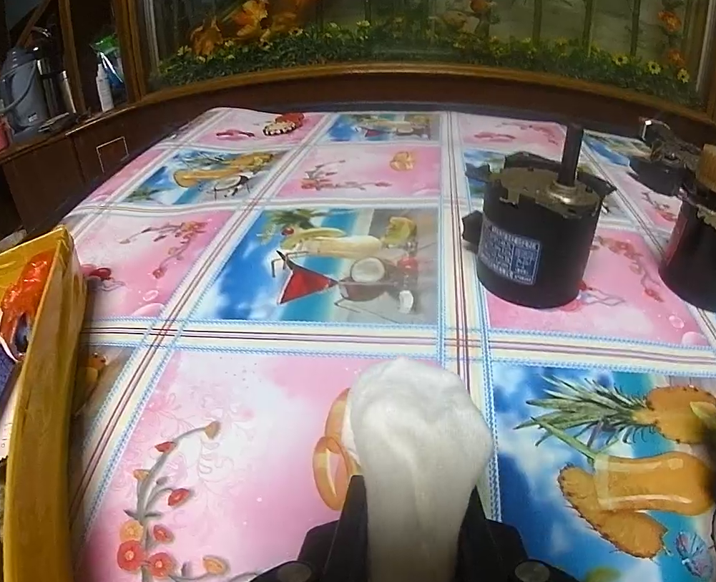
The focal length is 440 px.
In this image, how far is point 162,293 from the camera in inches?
9.79

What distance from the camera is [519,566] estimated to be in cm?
6.7

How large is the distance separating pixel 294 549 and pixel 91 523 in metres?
0.09

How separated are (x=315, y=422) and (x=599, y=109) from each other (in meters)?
1.27

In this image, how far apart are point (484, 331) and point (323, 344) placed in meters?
0.07

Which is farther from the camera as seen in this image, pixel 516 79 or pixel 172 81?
pixel 172 81

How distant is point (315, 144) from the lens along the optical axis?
0.45 m

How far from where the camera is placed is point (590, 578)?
0.338 ft

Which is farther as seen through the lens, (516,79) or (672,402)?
(516,79)

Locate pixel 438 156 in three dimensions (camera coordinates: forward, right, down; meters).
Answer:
(0.404, 0.073, -0.131)

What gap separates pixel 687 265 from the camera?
0.21 m

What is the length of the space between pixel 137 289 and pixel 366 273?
0.478ft

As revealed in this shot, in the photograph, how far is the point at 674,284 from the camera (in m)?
0.22

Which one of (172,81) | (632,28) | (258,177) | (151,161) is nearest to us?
(258,177)

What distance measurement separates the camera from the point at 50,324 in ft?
0.57

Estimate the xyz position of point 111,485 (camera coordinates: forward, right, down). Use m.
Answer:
(0.145, -0.103, 0.072)

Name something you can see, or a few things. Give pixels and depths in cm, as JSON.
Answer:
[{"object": "table", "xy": [272, 335], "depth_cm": 21.0}, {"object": "yellow box", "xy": [50, 392], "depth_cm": 15.2}]

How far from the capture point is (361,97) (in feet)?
3.87
